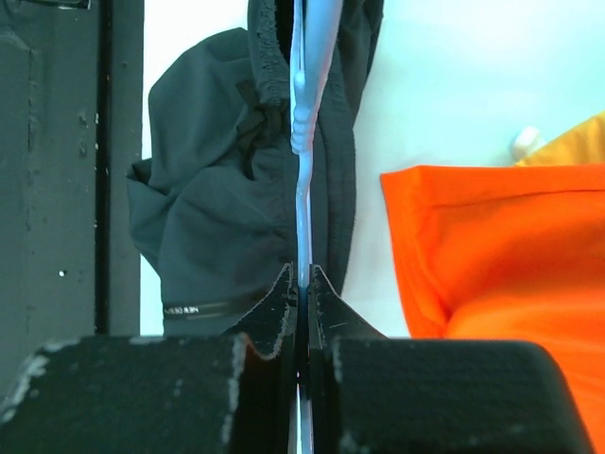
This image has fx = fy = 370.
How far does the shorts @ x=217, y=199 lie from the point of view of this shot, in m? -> 0.324
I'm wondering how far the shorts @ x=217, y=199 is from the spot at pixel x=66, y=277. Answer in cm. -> 18.1
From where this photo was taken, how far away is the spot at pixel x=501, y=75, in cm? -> 42.7
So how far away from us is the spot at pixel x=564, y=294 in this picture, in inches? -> 8.9
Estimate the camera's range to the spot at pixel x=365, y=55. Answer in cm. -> 33.5
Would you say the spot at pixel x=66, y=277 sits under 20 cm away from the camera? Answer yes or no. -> No
